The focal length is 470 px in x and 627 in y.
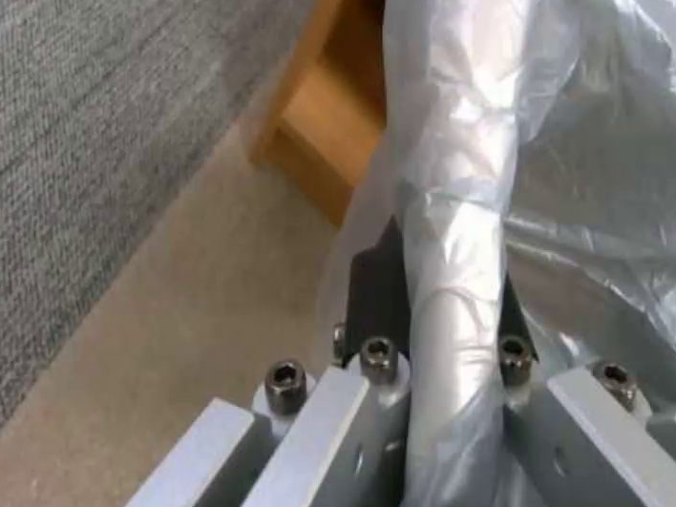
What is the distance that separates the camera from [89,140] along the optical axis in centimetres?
41.8

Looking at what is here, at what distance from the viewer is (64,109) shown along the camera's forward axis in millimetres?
418

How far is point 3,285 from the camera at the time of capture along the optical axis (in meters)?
0.36

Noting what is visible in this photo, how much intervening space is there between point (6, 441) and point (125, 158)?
18.8 cm

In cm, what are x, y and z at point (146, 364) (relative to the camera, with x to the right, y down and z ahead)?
(-15.0, 6.5, 38.3)

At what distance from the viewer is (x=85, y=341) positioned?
369 mm

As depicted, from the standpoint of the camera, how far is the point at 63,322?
14.46 inches

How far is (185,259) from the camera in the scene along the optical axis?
42.4cm

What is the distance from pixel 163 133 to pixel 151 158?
0.03m

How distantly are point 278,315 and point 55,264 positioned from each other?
0.591 ft

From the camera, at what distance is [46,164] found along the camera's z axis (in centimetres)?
39.7

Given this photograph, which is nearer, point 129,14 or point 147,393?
point 147,393

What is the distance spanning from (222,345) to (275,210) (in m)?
0.12

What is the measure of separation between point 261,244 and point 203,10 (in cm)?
21.9

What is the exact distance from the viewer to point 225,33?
52.8 cm

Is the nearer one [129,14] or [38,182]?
[38,182]

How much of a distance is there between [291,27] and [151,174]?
0.795 ft

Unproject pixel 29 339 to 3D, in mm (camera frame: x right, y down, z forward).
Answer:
(-221, 46, 354)

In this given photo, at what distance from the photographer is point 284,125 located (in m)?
0.45

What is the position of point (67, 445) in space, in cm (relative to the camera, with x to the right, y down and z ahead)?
(-18.8, 10.0, 34.3)
